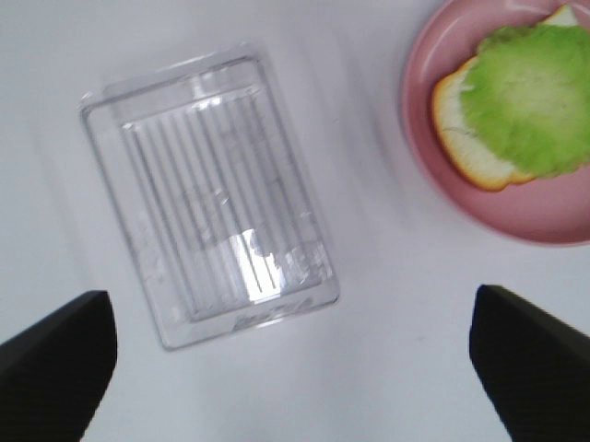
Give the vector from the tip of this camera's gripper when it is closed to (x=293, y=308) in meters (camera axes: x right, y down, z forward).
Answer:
(0.000, 0.054, 0.243)

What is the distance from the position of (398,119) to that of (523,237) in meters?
0.128

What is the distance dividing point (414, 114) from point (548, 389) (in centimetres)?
27.4

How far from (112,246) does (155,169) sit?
0.229ft

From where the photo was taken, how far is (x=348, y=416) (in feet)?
1.189

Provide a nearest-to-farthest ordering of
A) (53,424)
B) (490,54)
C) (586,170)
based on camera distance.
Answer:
1. (53,424)
2. (490,54)
3. (586,170)

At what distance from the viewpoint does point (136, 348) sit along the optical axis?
1.200 ft

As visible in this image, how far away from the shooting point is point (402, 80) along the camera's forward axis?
36.1 cm

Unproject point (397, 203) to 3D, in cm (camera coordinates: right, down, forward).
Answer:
(8.3, 0.2, 36.2)

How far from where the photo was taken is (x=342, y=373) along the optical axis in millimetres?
363

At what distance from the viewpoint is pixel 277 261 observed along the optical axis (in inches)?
14.34

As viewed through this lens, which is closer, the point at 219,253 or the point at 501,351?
the point at 501,351

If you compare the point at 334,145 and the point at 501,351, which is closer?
the point at 501,351

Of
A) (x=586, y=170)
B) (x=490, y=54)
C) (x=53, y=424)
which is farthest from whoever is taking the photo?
(x=586, y=170)

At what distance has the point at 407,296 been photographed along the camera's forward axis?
362mm

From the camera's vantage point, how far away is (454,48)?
1.158 ft

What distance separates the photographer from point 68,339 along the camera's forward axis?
0.317 feet

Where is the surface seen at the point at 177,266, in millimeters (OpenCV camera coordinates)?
(-93, 53, 365)

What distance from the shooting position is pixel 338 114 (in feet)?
1.190

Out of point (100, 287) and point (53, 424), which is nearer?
point (53, 424)

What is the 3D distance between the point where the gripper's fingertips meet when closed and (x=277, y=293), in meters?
0.248

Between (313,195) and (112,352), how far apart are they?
256 millimetres

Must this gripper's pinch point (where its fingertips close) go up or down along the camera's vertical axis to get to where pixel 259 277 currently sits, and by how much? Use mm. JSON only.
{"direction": "down", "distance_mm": 30}

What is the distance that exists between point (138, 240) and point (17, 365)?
29.4cm

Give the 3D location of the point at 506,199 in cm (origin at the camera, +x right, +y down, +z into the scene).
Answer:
(16.5, -0.1, 35.5)

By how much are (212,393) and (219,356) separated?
0.097 ft

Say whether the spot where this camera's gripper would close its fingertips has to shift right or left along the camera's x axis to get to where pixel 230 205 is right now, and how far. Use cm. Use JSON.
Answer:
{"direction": "left", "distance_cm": 5.0}
